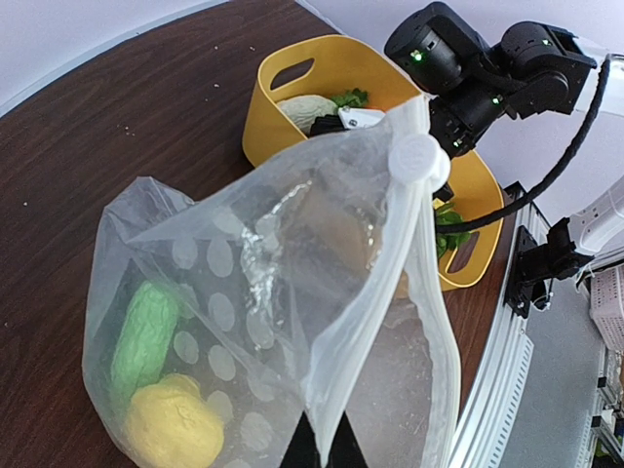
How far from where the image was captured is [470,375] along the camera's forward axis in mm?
409

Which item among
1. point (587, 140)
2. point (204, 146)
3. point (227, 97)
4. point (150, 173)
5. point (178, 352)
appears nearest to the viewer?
point (178, 352)

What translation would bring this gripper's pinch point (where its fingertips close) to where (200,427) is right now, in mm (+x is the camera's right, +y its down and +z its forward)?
(-81, 69, 93)

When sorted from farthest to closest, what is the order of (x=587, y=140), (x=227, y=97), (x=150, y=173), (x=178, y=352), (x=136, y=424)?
(x=587, y=140), (x=227, y=97), (x=150, y=173), (x=178, y=352), (x=136, y=424)

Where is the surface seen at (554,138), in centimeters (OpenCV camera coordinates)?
(48.4, -21.7, 53.7)

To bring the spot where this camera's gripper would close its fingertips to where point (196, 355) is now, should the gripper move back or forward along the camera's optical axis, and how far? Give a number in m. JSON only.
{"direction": "forward", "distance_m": 0.133}

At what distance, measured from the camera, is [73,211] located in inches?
10.44

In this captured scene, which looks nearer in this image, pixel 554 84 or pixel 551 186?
pixel 554 84

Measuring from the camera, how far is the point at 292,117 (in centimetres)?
35.8

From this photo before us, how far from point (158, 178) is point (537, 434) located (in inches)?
27.78

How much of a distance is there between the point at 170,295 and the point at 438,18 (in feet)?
0.97

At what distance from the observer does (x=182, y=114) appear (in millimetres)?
356

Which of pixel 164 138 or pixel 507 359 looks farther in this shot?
pixel 507 359

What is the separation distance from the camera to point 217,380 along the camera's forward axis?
0.726 feet

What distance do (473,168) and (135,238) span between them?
410mm

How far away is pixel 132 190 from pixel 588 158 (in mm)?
796

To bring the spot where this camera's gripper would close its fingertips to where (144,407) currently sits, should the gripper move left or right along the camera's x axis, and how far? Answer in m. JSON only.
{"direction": "left", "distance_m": 0.118}

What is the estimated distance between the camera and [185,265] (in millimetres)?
229

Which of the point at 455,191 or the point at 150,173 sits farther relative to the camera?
the point at 455,191

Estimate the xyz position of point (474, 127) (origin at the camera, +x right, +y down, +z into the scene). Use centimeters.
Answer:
(14.1, -10.7, 26.6)

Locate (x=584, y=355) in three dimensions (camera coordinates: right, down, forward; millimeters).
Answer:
(639, 269, 585)

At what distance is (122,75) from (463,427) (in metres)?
0.65

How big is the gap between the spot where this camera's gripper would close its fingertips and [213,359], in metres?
0.16

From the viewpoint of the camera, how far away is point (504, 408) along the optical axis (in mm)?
416

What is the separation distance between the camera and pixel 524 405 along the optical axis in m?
0.44

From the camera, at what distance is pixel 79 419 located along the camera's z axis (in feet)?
0.68

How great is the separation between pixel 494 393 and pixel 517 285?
19.9 cm
